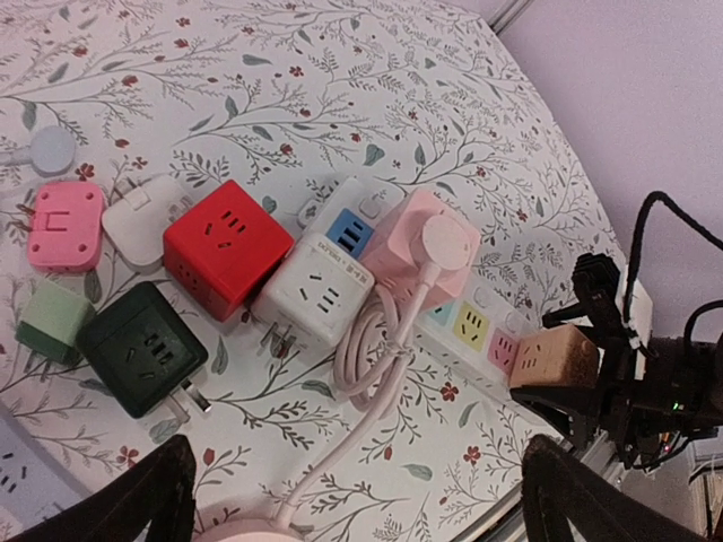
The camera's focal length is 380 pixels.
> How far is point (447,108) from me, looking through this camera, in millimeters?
Looks like 462 millimeters.
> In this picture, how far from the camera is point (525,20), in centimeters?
It's roughly 65.5 centimeters from the lens.
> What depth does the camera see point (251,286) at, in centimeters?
That's 21.6 centimeters.
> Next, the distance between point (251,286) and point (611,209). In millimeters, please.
roughly 685 millimeters
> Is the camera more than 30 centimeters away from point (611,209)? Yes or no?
Yes
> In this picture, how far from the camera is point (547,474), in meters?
Looks like 0.079 meters.
